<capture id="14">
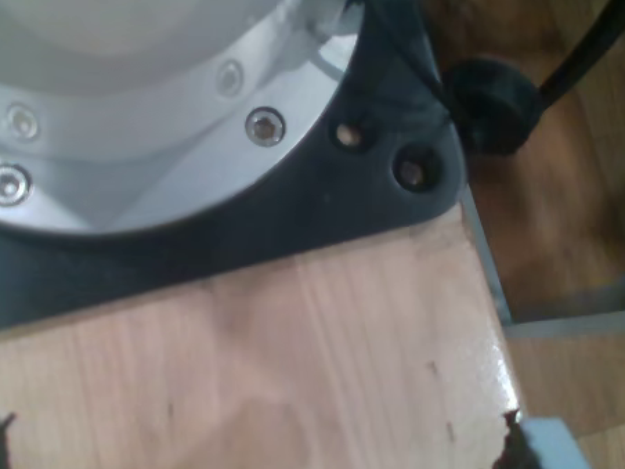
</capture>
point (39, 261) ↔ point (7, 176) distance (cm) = 3
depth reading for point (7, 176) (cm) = 14
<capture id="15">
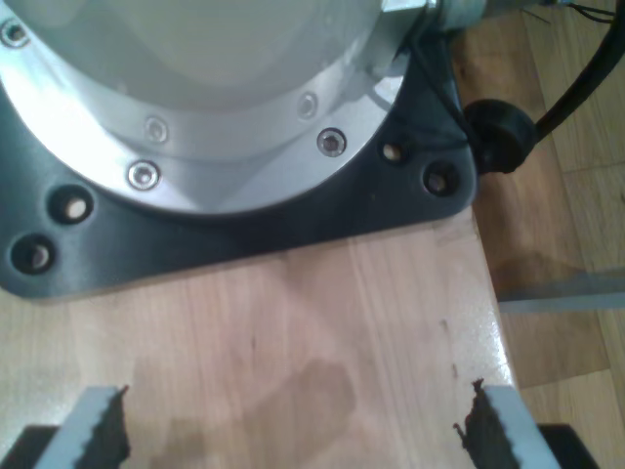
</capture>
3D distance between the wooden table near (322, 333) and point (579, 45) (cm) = 113
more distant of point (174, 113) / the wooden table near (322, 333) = wooden table near (322, 333)
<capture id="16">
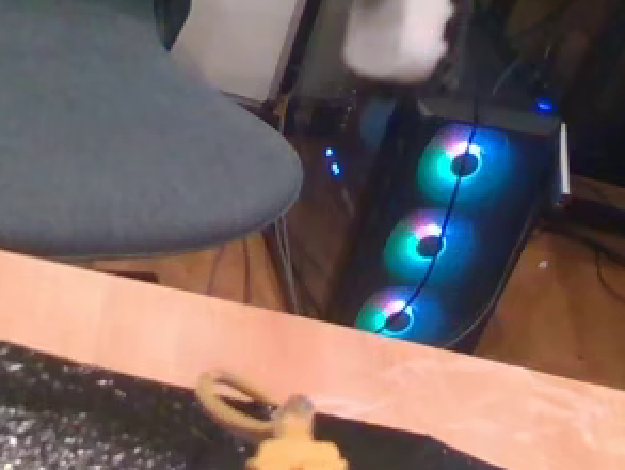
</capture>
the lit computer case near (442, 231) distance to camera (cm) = 185
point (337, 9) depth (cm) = 224
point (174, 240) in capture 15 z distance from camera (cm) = 16
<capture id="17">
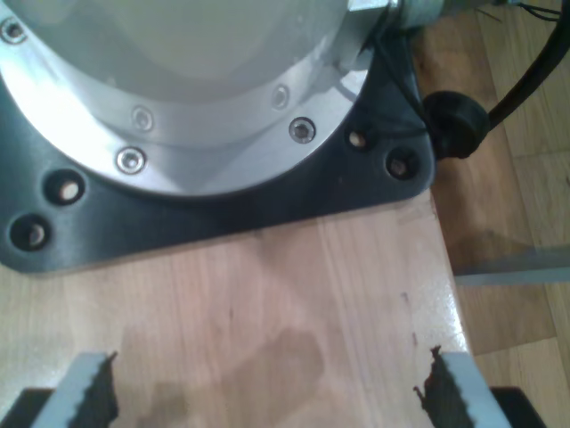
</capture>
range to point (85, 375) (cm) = 11
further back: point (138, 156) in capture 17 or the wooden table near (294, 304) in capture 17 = wooden table near (294, 304) in capture 17
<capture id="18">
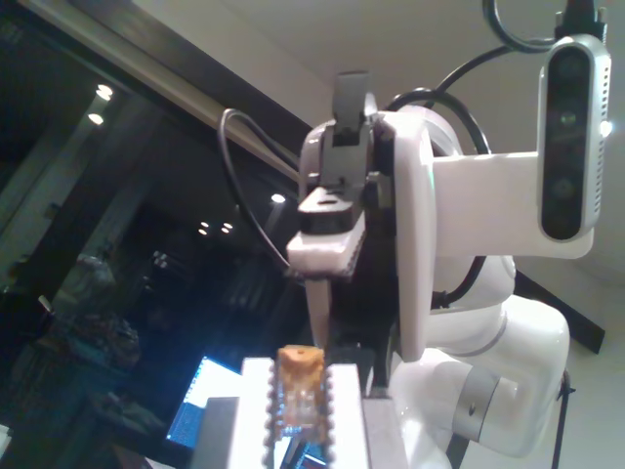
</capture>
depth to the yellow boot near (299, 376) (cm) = 12
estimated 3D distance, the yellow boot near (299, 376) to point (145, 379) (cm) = 290
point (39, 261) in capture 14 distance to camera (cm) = 17
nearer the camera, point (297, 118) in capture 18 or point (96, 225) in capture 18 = point (297, 118) in capture 18
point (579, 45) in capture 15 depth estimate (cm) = 112
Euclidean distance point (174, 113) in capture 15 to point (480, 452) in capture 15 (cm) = 9
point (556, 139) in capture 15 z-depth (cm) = 104
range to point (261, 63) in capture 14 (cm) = 12
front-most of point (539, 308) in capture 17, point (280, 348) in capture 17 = point (280, 348) in capture 17
